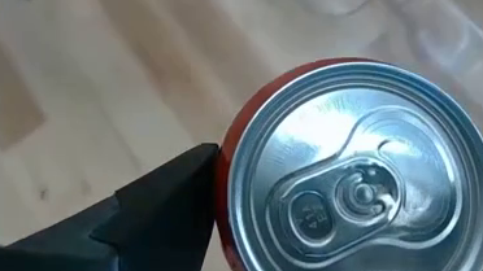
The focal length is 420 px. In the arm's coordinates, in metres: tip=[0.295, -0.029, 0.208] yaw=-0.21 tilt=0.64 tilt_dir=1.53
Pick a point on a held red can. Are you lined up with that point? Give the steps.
Held red can: at (359, 195)
Spot straight below the gripper: (342, 162)
Gap right in the picture ≈ 0.004 m
Gap up in the picture ≈ -0.009 m
Picture right, in the arm's axes = (cos(yaw), sin(yaw)) = (cos(-0.21), sin(-0.21)) = (0.978, -0.208)
Picture up, in the arm's axes = (-sin(yaw), cos(yaw)) = (0.208, 0.978)
Move = gap right · picture right + gap up · picture up = 0.004 · (0.978, -0.208) + (-0.009) · (0.208, 0.978) = (0.002, -0.010) m
Goal = tip + move = (0.295, -0.029) + (0.002, -0.010) = (0.297, -0.039) m
Length of the move = √(0.002² + (-0.010)²) = 0.010 m
Lined up (within 0.02 m)? 0.010 < 0.02, so yes
